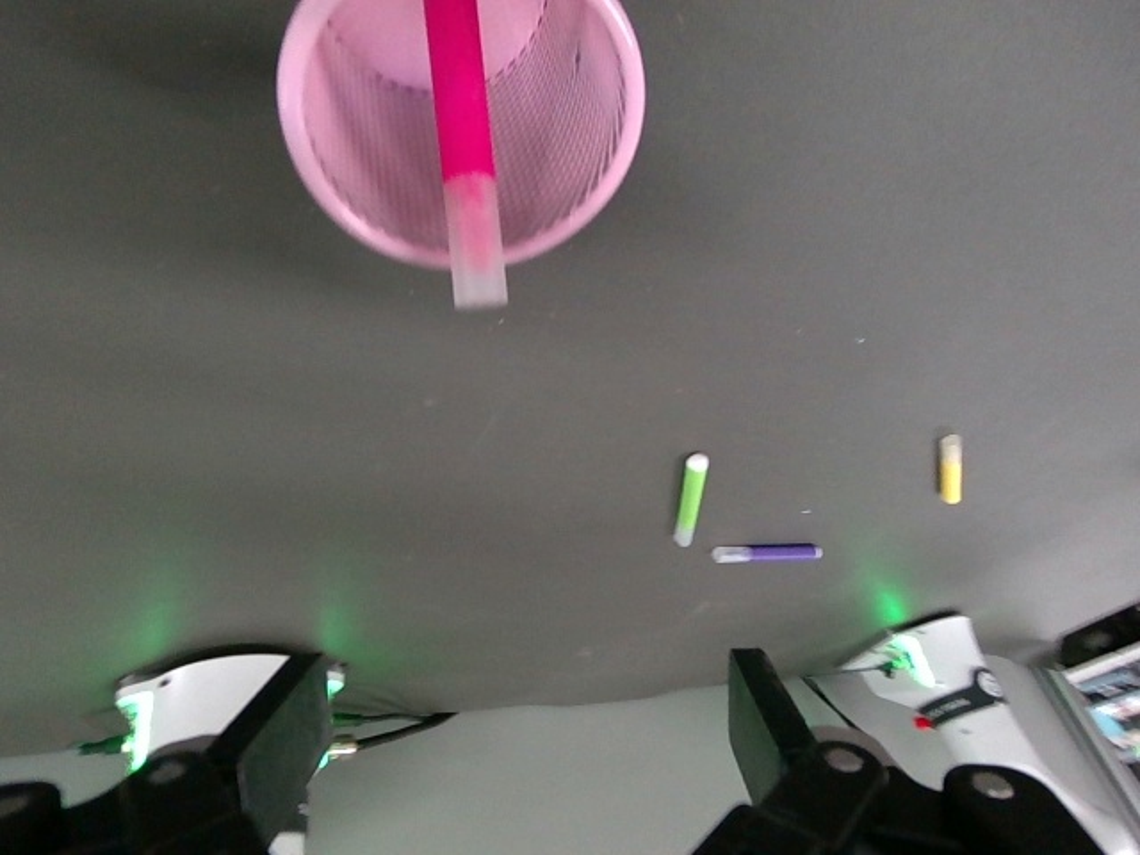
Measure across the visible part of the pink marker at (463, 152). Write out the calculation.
Real size ≈ 1.4 cm
Opposite edges: (441, 155), (492, 150)
Size in the image = √((492 - 441)² + (155 - 150)²) = 51 px
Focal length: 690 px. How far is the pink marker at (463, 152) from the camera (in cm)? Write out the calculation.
Distance from the camera = focal length · real size / size in the image = 690 · 1.4 / 51 = 18.9 cm
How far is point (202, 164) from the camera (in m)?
0.258
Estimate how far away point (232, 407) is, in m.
0.362
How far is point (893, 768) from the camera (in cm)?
11.0
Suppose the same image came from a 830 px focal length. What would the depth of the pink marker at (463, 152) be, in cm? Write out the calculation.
Distance from the camera = focal length · real size / size in the image = 830 · 1.4 / 51 = 22.8 cm
